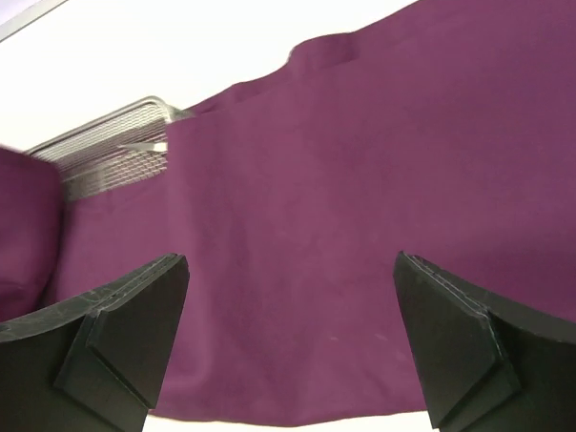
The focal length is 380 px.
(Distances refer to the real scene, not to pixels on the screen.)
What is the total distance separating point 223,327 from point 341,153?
0.574 ft

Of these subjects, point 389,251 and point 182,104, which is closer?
point 389,251

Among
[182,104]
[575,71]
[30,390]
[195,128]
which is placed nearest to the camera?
[30,390]

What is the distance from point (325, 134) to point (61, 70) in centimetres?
38.0

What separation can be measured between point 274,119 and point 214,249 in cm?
12.1

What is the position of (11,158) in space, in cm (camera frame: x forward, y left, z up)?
(39.9, 29.6, 6.1)

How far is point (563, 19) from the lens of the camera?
0.257 metres

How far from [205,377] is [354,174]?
204mm

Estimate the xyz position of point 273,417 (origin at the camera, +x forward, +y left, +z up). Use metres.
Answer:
(0.316, 0.012, -0.169)

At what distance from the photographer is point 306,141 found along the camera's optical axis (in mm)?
321

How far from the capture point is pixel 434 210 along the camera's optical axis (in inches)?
11.48

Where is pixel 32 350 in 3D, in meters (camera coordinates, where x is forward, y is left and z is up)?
(0.062, 0.042, -0.022)

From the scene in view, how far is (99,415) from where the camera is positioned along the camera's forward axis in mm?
83

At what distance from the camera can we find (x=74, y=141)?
38.8cm

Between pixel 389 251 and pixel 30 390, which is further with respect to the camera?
pixel 389 251

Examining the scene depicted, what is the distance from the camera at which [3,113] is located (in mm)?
530

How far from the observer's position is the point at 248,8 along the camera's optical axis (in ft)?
1.190

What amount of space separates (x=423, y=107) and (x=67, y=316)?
0.285m

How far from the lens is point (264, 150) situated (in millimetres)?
322

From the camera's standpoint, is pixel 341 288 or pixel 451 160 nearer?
pixel 451 160

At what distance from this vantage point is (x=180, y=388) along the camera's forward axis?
311 mm

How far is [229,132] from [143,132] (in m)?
0.112

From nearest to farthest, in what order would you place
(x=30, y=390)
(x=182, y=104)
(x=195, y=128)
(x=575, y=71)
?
(x=30, y=390) → (x=575, y=71) → (x=195, y=128) → (x=182, y=104)
